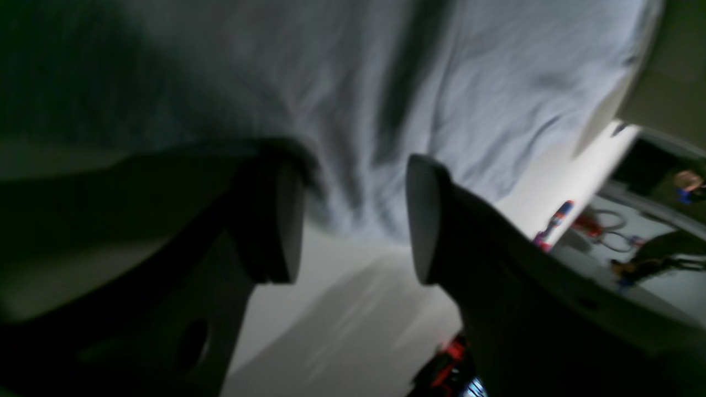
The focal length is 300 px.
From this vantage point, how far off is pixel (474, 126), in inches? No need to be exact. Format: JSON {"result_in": 7}
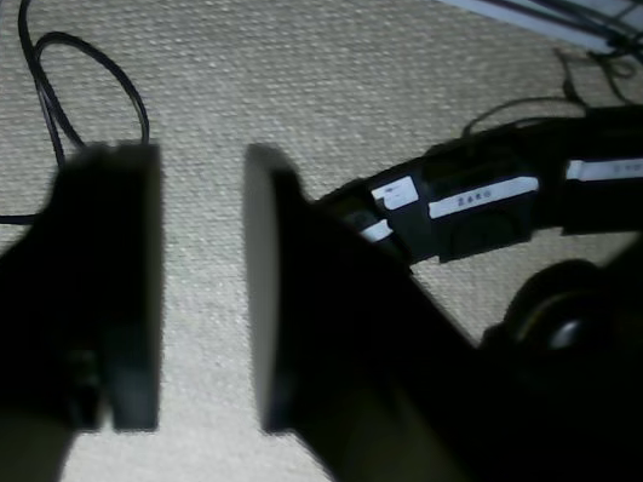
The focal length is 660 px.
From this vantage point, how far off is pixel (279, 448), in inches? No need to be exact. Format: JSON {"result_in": 35}
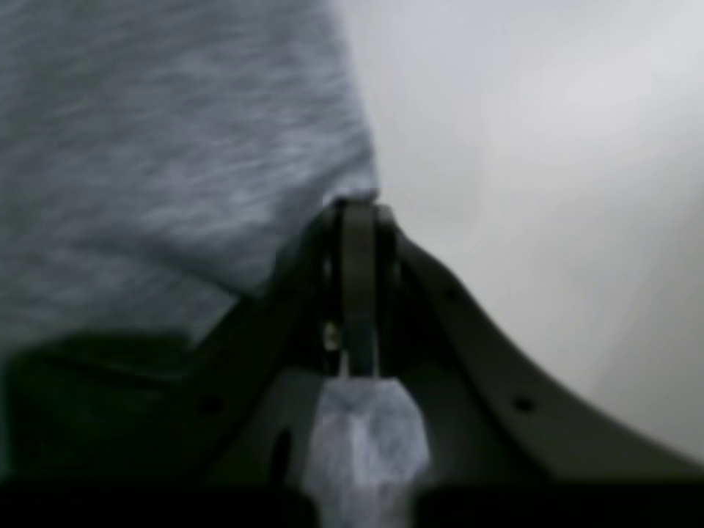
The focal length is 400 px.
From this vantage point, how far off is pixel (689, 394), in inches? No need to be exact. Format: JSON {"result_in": 7}
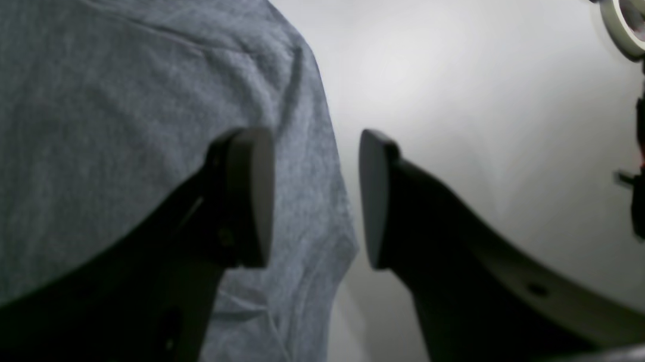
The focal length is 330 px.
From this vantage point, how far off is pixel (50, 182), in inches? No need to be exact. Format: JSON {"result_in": 7}
